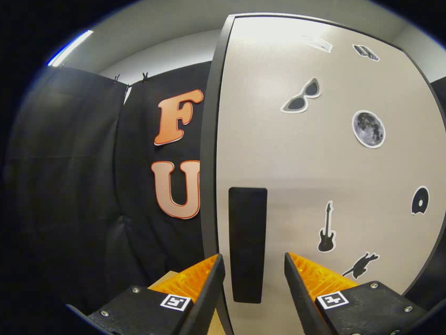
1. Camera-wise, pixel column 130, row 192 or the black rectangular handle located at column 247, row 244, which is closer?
the black rectangular handle located at column 247, row 244
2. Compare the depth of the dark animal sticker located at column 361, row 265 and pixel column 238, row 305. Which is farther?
pixel column 238, row 305
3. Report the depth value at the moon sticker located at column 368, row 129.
12.5 centimeters
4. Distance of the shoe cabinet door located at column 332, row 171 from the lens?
13.5 centimeters
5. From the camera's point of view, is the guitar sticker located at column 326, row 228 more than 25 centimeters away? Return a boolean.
false
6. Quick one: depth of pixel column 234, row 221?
14.7 centimeters
